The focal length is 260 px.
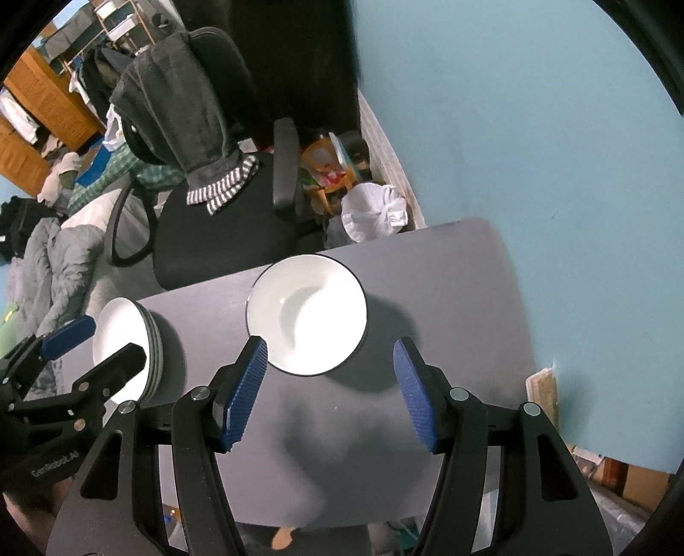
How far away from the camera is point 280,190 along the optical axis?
0.467 m

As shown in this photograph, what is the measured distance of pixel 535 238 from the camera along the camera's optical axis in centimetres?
23.6

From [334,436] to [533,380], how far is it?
0.254 meters

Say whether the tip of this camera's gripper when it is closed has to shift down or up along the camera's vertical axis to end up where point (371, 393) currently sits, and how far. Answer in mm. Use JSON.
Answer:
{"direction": "down", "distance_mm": 102}

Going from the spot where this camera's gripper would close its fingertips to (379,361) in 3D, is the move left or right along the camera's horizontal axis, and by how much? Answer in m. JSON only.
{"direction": "right", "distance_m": 0.056}

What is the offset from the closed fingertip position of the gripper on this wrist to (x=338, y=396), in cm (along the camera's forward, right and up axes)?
(16.6, 0.7, -10.8)

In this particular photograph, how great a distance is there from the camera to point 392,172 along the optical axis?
2.650 feet

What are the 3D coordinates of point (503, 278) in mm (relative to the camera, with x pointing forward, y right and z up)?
(299, 230, -1)

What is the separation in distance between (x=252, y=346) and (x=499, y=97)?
1.110 ft

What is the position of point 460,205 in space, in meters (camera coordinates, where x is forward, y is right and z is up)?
(0.419, 0.231, 0.129)

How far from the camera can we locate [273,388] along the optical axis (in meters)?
0.309

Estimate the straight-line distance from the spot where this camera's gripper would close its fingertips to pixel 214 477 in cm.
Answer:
8.8

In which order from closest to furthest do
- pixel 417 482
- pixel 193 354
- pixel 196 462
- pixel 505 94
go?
pixel 196 462
pixel 505 94
pixel 417 482
pixel 193 354

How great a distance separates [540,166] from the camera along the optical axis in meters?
0.188

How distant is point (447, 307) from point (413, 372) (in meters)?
0.239

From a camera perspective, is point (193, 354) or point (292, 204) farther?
point (292, 204)

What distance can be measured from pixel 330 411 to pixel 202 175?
0.746m

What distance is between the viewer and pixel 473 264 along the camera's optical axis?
0.312 meters

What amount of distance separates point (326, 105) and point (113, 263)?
942mm

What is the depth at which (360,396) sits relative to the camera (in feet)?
0.956

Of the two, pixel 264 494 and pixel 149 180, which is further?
pixel 149 180

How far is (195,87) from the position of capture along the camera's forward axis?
48.5 cm

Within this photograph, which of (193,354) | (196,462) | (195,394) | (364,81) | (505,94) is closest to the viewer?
(196,462)

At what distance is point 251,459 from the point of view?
0.284 m

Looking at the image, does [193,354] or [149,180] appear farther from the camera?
[149,180]

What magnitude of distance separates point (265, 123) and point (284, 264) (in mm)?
565

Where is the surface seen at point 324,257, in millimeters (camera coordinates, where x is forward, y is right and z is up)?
(253, -7, 19)
